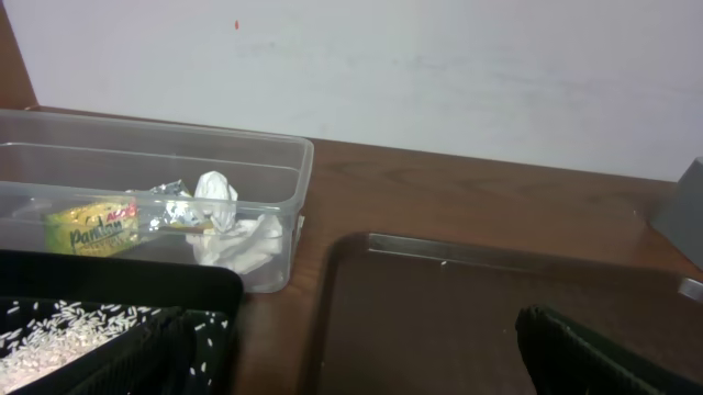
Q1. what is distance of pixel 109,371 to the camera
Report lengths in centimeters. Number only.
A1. 6.4

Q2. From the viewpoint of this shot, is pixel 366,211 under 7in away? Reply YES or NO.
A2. NO

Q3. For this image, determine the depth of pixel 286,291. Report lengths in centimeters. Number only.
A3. 32.1

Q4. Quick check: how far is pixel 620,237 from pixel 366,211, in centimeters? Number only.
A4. 32.9

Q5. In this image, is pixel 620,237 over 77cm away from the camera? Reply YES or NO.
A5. NO

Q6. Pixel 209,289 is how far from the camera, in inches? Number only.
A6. 11.2

